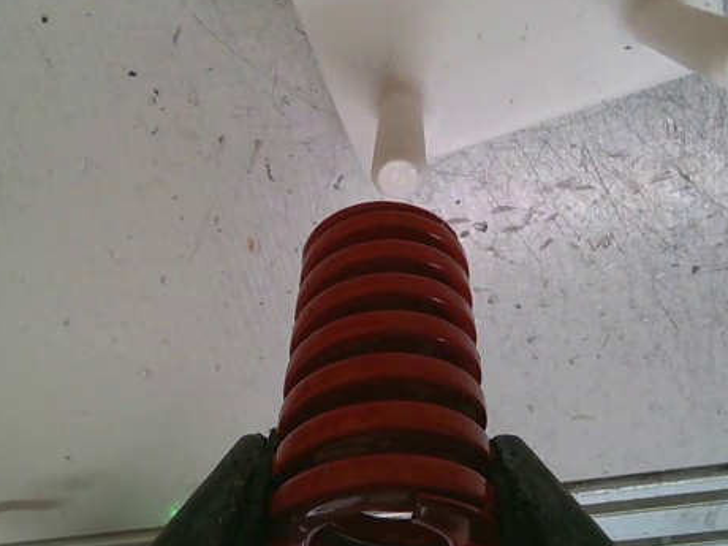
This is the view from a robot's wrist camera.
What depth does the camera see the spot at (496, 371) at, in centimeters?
26.8
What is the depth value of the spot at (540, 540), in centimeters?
6.0
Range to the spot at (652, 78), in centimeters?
18.7
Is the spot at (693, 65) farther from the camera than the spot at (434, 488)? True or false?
true
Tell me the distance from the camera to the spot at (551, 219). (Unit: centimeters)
22.9
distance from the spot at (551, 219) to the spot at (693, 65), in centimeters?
9.4
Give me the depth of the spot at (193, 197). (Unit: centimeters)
23.5
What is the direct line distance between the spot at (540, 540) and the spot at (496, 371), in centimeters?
21.2
